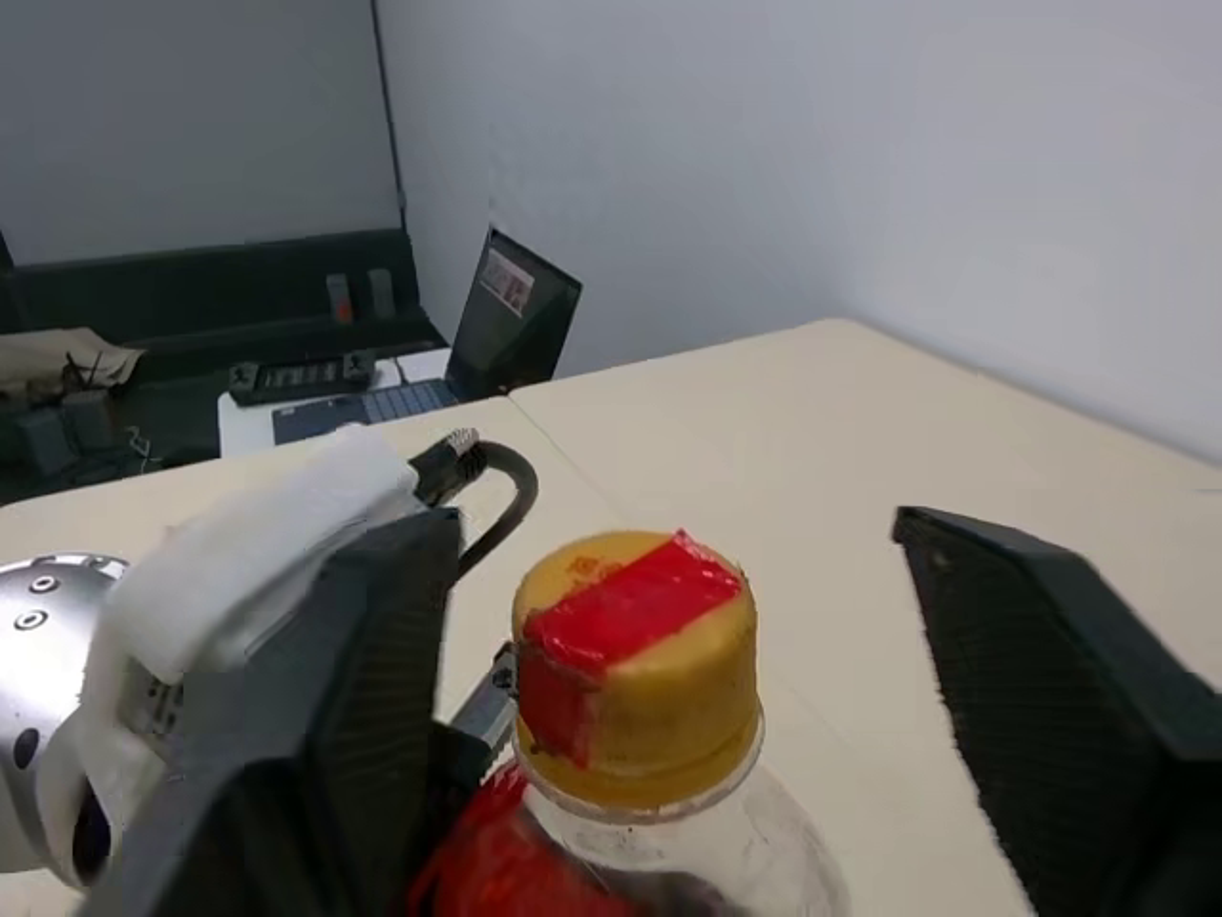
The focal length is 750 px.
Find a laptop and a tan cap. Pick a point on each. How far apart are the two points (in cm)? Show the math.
Laptop: pixel (520, 310), depth ~ 89.9 cm
Tan cap: pixel (634, 621), depth ~ 8.2 cm
Gap across the image ~ 22.3 cm
Depth gap = 89.9 - 8.2 = 81.7 cm
Total distance = sqrt(gap across the image**2 + depth gap**2) = sqrt(22.3**2 + 81.7**2) = 84.7 cm
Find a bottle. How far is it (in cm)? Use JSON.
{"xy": [634, 803], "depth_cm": 8.3}
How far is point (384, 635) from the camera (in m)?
0.072
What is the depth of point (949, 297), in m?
0.688
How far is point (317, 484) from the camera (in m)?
0.108
